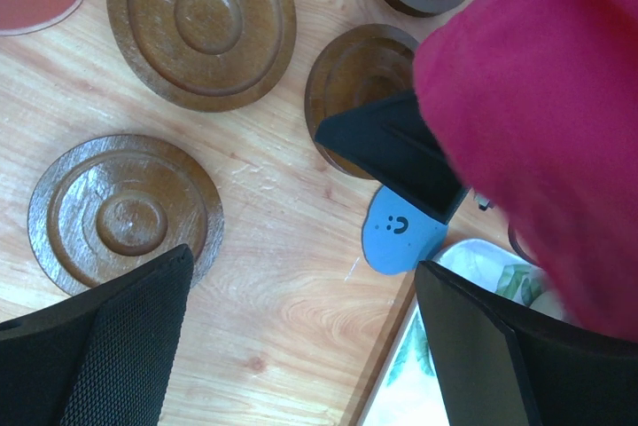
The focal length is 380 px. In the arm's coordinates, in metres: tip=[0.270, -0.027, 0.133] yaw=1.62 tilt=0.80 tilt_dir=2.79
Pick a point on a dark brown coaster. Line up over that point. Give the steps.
Dark brown coaster: at (362, 70)
Spot straight below the gripper: (237, 217)
Offset right in the picture ≈ 0.088 m
Offset up in the picture ≈ 0.104 m
Picture right, in the arm's axes = (cos(yaw), sin(yaw)) = (cos(1.62), sin(1.62)) = (-0.049, 0.999)
Picture up, in the arm's axes = (-sin(yaw), cos(yaw)) = (-0.999, -0.049)
Move = offset right * picture right + offset up * picture up = 0.088 * (-0.049, 0.999) + 0.104 * (-0.999, -0.049) = (-0.108, 0.083) m
Goal = tip + move = (0.270, -0.027) + (-0.108, 0.083) = (0.162, 0.056) m
Distance to move = sqrt((-0.108)^2 + 0.083^2) = 0.136 m
Lined up already (within 0.02 m)? 0.136 >= 0.02, so no
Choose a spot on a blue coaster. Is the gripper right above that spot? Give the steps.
Blue coaster: at (401, 234)
Spot straight below the gripper: (237, 217)
Offset right in the picture ≈ 0.136 m
Offset up in the picture ≈ -0.020 m
Picture right, in the arm's axes = (cos(yaw), sin(yaw)) = (cos(1.62), sin(1.62)) = (-0.049, 0.999)
Picture up, in the arm's axes = (-sin(yaw), cos(yaw)) = (-0.999, -0.049)
Move = offset right * picture right + offset up * picture up = 0.136 * (-0.049, 0.999) + (-0.020) * (-0.999, -0.049) = (0.013, 0.137) m
Goal = tip + move = (0.270, -0.027) + (0.013, 0.137) = (0.283, 0.110) m
Distance to move = sqrt(0.013^2 + 0.137^2) = 0.138 m
Lined up (within 0.02 m)? 0.138 >= 0.02, so no
